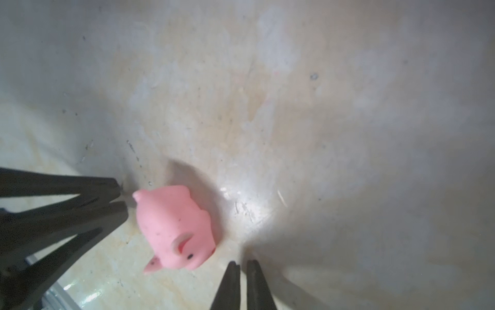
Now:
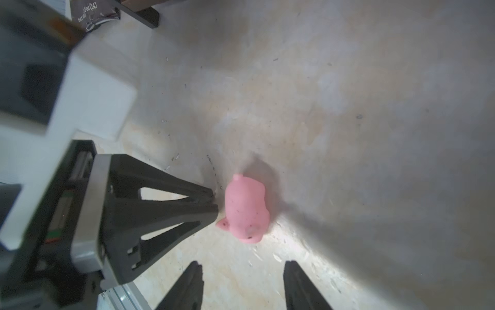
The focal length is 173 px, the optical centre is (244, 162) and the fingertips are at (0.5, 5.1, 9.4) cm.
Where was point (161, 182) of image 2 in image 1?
[29, 186]
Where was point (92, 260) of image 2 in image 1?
out of view
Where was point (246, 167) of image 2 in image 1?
[176, 155]
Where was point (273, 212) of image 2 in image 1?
[215, 213]
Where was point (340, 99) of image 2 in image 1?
[288, 50]
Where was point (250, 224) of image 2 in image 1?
[175, 238]
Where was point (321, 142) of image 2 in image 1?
[266, 116]
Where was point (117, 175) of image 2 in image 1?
out of view
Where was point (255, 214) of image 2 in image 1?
[177, 223]
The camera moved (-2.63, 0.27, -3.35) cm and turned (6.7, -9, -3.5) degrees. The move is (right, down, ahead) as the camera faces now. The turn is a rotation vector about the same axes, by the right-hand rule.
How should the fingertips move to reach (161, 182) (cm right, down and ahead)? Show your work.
Same point in image 1: (29, 186)
Lens distortion: small
Corrected for the turn = (29, 186) rotated by (-6.7, 9, 3.5) degrees = (83, 191)
Parallax in x = 83 - 161 = -78 px
Pixels from centre = 83 - 244 = -161 px
Depth = (focal length × move right - pixels from centre × move ahead) / parallax = (173 × (-2.63) - (-161) × (-3.35)) / (-78) = (-454.99 - 539.35) / (-78) = -994.34 / (-78) = 12.7 cm
Right of the camera = (x - centre x) × depth / focal length = (161 - 244) × 12.7 / 173 = -6.1 cm
Down from the camera = (y - centre y) × depth / focal length = (182 - 162) × 12.7 / 173 = 1.5 cm
From the fingertips = (right, down, depth) - fingertips = (-6.1, 1.5, 12.7) - (0.5, 5.1, 9.4) = (-6.6, -3.6, 3.3) cm
If I closed now, would that point be between the fingertips? no
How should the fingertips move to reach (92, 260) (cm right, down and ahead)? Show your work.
Same point in image 1: out of view, so can't triangulate
Depth by eye ≈ 7.5 cm
Right of the camera ≈ -6.6 cm
Down from the camera ≈ 4.0 cm
From the fingertips = (right, down, depth) - fingertips = (-6.6, 4.0, 7.5) - (0.5, 5.1, 9.4) = (-7.1, -1.1, -1.9) cm
If I closed now, would that point be between the fingertips? no
